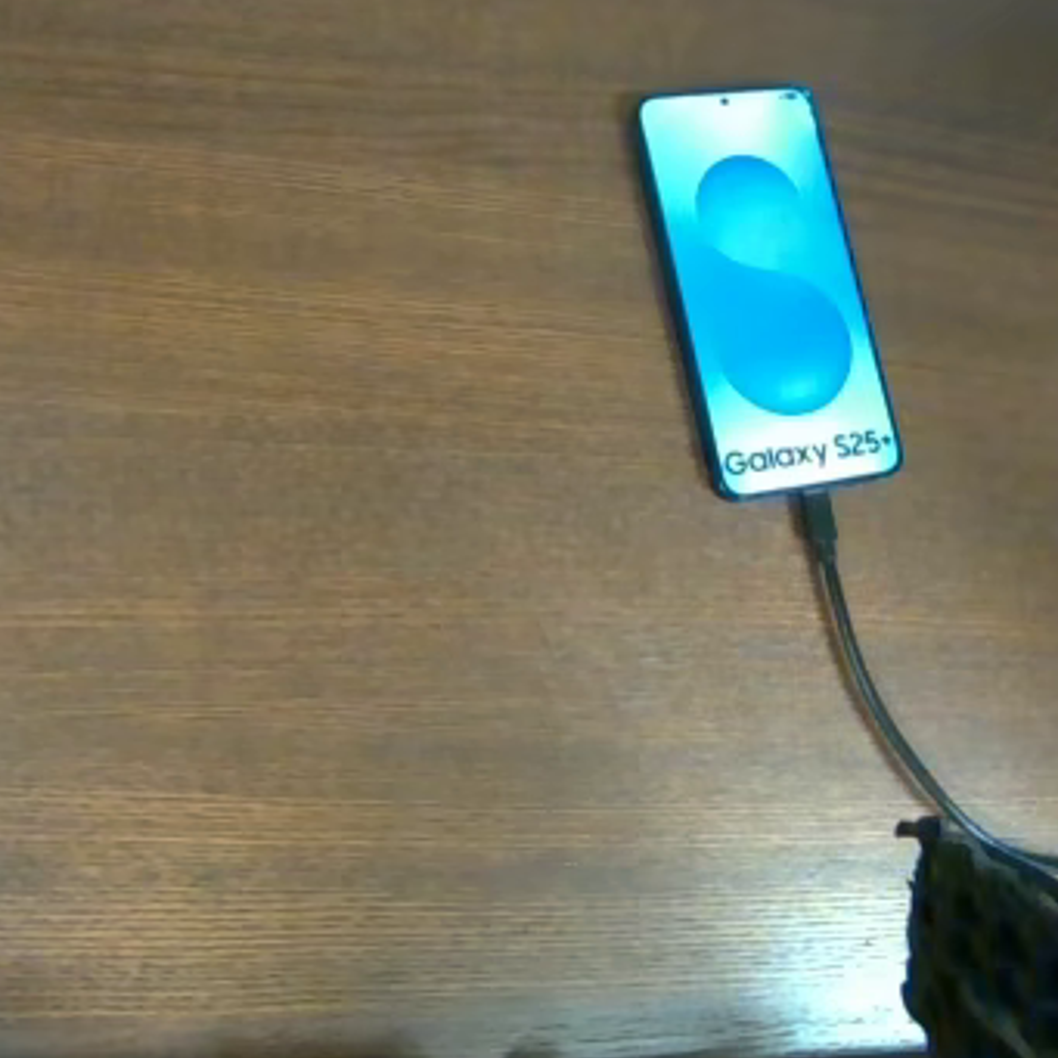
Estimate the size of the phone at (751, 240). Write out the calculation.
Physical size ≈ 15.6 cm
Edge pixels: (714, 91), (813, 485)
Apparent size = √((813 − 714)² + (485 − 91)²) = 406 px
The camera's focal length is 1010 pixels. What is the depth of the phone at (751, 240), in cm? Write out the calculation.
Depth = focal length × physical size ÷ apparent size = 1010 × 15.6 ÷ 406 = 38.8 cm
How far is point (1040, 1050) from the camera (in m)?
0.08
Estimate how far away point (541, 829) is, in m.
0.33
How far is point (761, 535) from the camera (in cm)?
36.6
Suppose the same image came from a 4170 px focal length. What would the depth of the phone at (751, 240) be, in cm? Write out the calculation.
Depth = focal length × physical size ÷ apparent size = 4170 × 15.6 ÷ 406 = 160.2 cm
